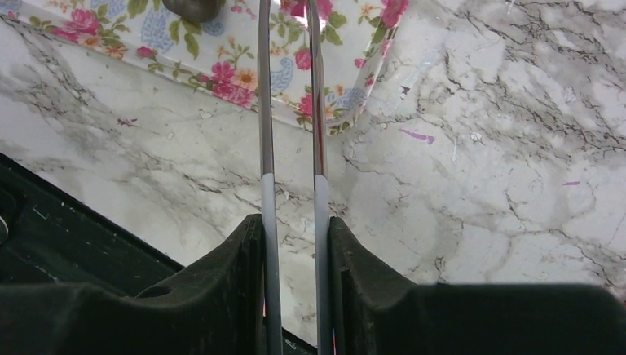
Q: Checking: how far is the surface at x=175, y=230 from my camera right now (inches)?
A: It's 10.9 inches away.
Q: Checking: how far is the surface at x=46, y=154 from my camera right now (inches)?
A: It's 10.3 inches away.
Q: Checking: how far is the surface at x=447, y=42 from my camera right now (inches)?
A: It's 9.4 inches away.
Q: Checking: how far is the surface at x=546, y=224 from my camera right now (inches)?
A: It's 10.7 inches away.
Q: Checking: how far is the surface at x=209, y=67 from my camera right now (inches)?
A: It's 9.5 inches away.
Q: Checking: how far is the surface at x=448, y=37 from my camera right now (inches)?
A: It's 9.3 inches away.
